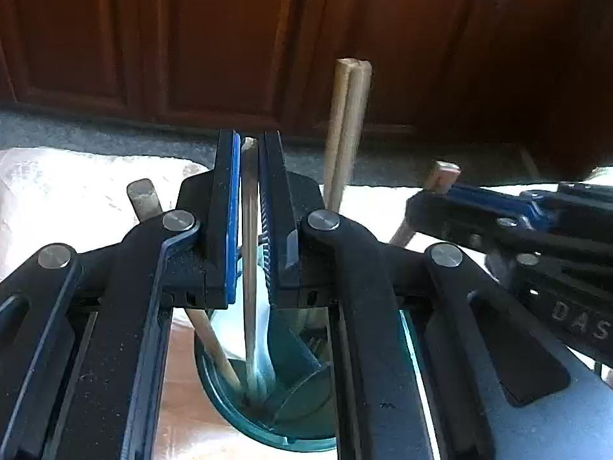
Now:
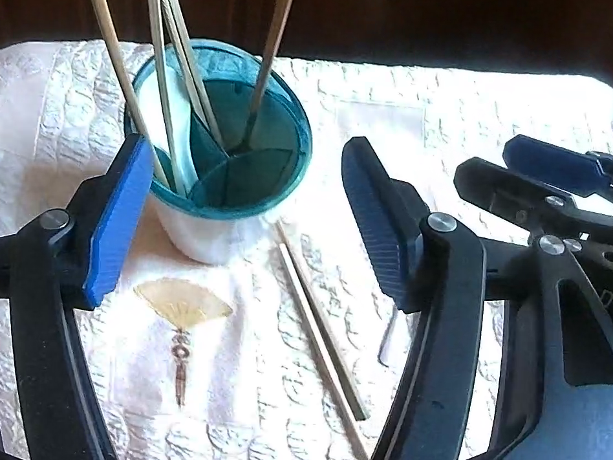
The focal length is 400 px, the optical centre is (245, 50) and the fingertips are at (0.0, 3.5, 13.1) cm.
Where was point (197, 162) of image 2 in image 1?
[278, 361]
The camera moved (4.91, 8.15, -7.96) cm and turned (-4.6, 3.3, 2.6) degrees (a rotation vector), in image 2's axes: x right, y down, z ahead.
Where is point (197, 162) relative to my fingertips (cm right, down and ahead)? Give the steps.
In image 1: (278, 361)
Lens distortion: too large to triangulate
Depth ~ 28.0 cm
Right of the camera ~ -3.5 cm
Down from the camera ~ 8.1 cm
Offset = (right, down, depth) - fingertips = (-3.5, 8.1, 28.0) - (0.0, 3.5, 13.1) = (-3.5, 4.6, 14.9) cm
Between the fingers? no
